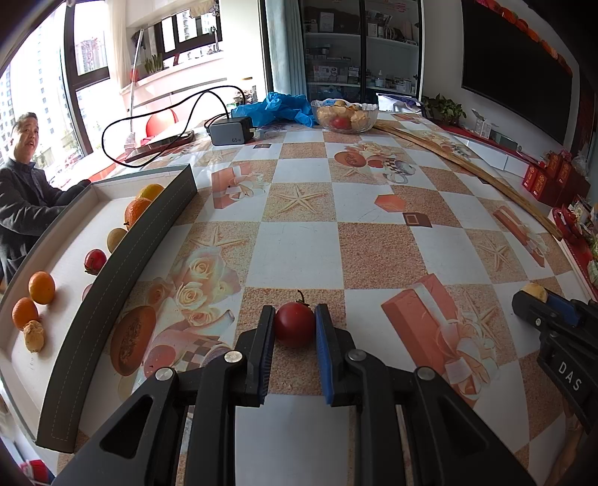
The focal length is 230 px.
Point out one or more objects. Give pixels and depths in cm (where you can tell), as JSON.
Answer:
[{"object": "small red tomato", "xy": [295, 323], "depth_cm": 10.4}, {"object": "dark jacket", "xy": [22, 202]}, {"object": "blue plastic bag", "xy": [277, 107], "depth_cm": 35.9}, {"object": "shallow grey-walled tray", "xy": [123, 258], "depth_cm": 13.5}, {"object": "grey charger", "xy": [231, 131], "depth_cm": 31.8}]

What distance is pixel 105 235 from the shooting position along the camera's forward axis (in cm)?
19.2

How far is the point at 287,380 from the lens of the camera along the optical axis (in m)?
0.102

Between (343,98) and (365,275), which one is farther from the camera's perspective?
(343,98)

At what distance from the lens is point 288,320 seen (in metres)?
0.105

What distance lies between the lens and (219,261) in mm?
159

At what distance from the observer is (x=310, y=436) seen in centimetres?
8.2

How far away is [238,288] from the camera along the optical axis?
14.3 centimetres

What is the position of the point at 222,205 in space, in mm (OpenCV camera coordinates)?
(-67, -47, 207)

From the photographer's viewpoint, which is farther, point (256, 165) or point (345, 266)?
point (256, 165)

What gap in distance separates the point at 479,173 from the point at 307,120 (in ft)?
0.999

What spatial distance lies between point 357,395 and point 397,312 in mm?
76

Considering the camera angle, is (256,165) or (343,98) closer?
(256,165)

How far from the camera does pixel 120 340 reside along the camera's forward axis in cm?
11.5

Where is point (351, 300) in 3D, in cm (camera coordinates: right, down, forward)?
(3.5, 2.7, 13.3)

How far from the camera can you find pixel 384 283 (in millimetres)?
139

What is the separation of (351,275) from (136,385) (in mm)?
152

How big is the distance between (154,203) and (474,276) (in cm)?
26.3
